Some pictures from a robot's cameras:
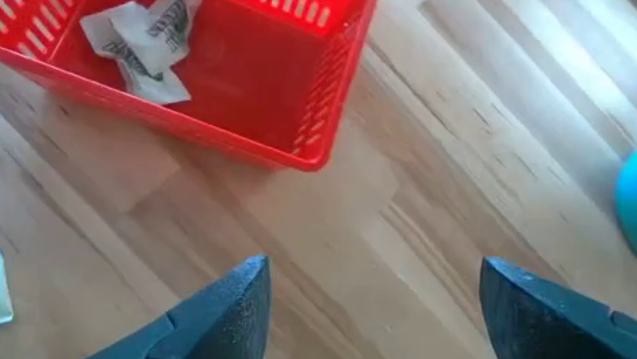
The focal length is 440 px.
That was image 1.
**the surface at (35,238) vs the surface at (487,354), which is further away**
the surface at (487,354)

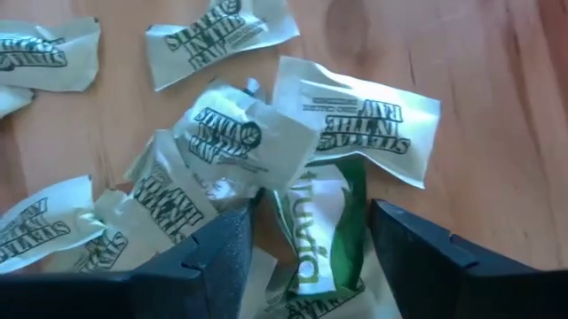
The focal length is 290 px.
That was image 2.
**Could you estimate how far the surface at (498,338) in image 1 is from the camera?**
9.2 centimetres

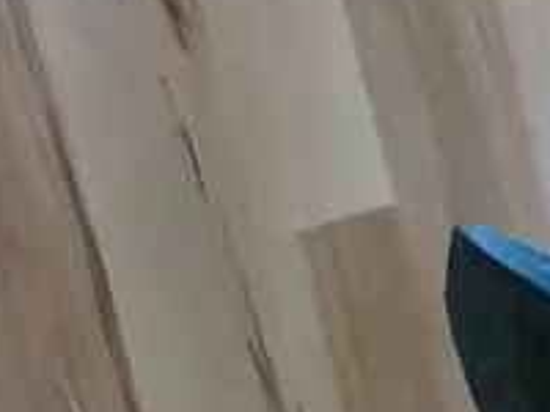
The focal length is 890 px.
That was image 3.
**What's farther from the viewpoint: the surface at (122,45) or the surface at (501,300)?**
the surface at (122,45)

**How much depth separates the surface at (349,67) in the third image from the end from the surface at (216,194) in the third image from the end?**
3.1 centimetres

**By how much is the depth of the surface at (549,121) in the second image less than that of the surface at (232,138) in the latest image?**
14.3 centimetres

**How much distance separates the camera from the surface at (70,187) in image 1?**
21.2 centimetres

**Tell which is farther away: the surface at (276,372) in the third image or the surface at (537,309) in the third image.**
the surface at (276,372) in the third image

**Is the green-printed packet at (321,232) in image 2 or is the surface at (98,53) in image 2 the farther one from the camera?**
the surface at (98,53) in image 2

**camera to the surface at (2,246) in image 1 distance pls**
20.0 centimetres

